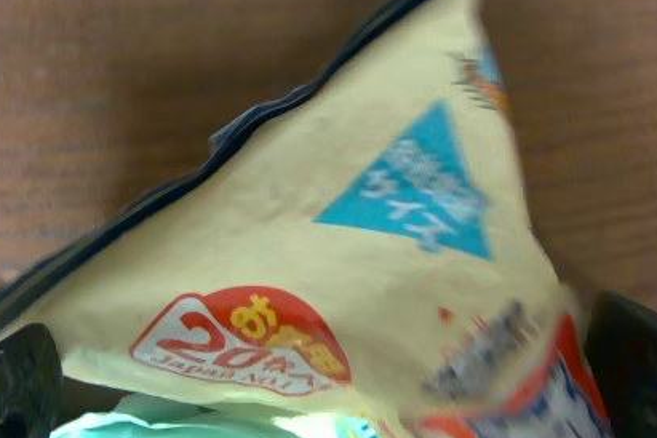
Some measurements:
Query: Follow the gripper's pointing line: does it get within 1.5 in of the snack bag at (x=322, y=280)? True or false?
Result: true
